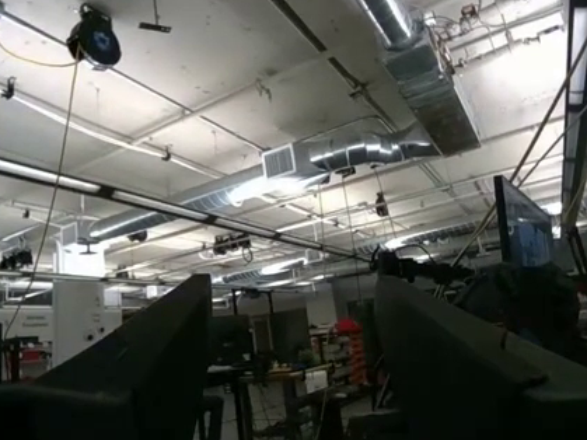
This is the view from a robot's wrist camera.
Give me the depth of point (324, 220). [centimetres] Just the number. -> 509.1
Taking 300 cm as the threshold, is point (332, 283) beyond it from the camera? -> Yes.
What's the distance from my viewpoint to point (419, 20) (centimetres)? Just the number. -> 260.0
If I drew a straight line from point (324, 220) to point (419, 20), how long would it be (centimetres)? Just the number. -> 276.2
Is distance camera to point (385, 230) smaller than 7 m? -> Yes.
